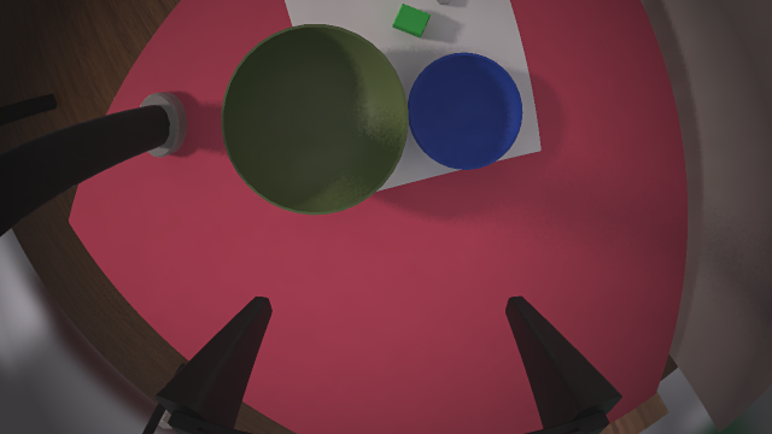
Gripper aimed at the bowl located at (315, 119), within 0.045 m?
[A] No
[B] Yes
[A]
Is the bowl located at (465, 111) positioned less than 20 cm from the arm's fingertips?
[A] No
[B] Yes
[A]
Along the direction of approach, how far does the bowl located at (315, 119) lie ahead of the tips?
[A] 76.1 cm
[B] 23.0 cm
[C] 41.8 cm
[B]
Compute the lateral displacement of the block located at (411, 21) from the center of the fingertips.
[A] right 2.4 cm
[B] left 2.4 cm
[A]
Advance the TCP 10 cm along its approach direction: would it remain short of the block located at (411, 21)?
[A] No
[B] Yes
[B]
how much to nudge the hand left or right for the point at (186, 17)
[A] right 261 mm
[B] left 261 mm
[B]
